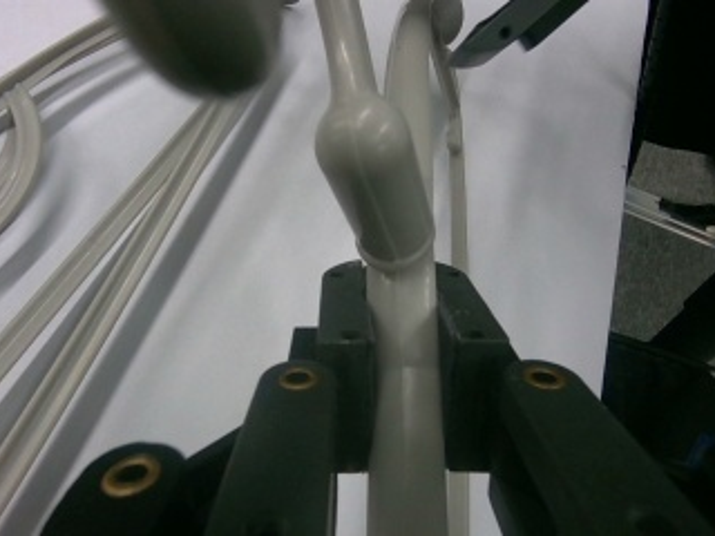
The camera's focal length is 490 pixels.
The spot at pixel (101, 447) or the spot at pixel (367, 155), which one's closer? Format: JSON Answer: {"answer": "spot at pixel (367, 155)"}
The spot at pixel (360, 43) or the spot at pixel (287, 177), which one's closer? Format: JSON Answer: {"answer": "spot at pixel (360, 43)"}
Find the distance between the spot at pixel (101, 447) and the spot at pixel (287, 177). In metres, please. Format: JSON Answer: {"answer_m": 0.143}
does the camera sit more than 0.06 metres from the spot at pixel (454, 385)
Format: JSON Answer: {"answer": true}
